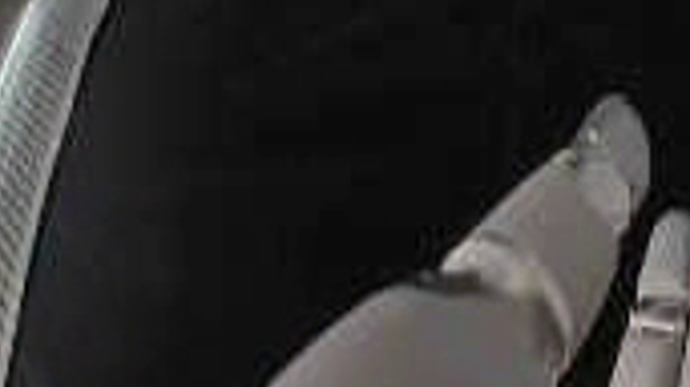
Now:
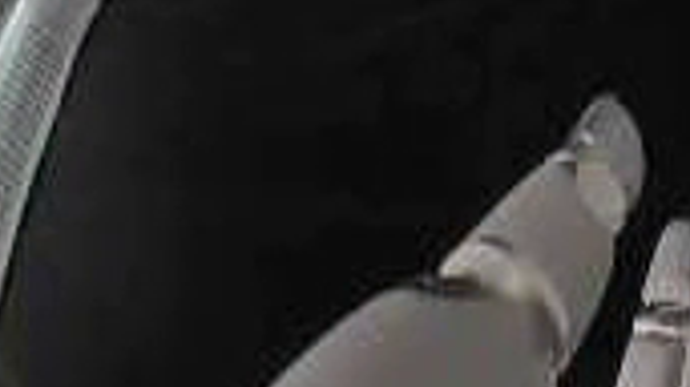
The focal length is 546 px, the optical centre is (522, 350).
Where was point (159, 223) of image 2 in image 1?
[176, 213]
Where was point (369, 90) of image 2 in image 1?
[380, 67]
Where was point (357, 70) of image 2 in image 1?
[367, 48]
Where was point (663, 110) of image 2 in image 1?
[666, 82]
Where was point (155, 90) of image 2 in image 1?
[166, 84]
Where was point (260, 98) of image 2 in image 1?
[272, 83]
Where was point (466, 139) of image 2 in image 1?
[478, 108]
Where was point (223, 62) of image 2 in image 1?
[234, 50]
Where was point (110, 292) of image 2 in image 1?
[131, 284]
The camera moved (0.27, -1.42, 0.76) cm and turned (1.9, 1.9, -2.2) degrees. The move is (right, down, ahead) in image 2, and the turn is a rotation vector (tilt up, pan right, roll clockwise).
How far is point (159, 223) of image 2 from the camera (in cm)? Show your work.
In image 1: (176, 213)
Lens distortion: too large to triangulate
Depth ≈ 84.1 cm
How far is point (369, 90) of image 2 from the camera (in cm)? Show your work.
In image 1: (380, 67)
Lens distortion: too large to triangulate
Depth ≈ 75.9 cm
